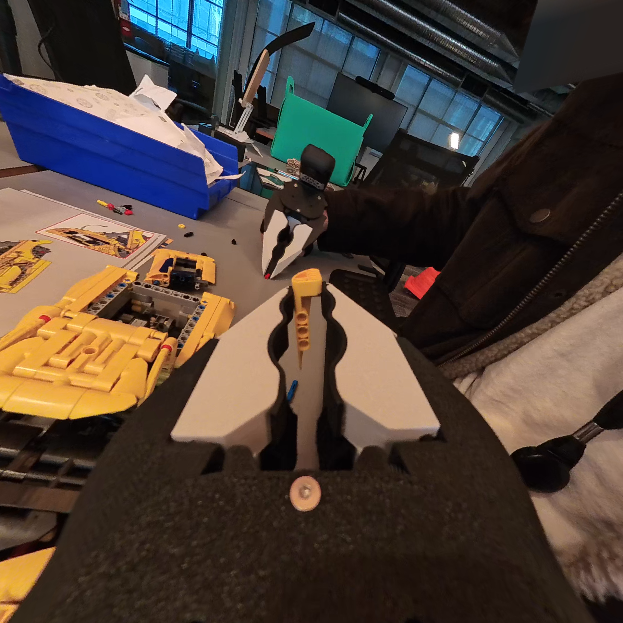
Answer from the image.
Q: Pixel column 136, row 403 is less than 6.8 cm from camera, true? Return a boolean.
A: False
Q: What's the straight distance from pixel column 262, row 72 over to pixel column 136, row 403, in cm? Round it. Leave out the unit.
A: 161
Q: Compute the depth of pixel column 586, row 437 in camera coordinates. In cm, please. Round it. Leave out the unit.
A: 17
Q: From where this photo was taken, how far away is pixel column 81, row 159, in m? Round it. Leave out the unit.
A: 0.40
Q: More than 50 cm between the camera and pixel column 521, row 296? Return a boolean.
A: False
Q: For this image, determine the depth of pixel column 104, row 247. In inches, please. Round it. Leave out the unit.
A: 12
